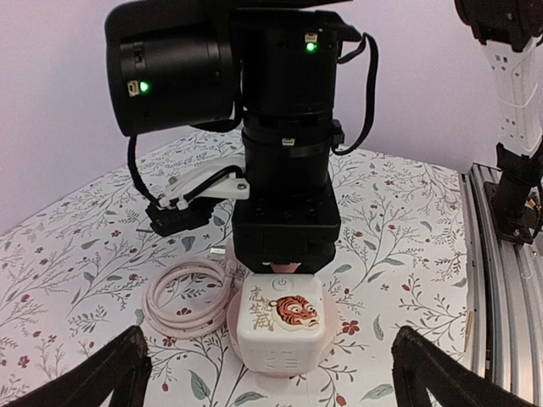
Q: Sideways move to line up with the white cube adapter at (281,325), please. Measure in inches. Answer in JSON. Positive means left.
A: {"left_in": -0.3}
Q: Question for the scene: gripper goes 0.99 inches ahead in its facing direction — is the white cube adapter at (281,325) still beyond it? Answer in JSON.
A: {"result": true}
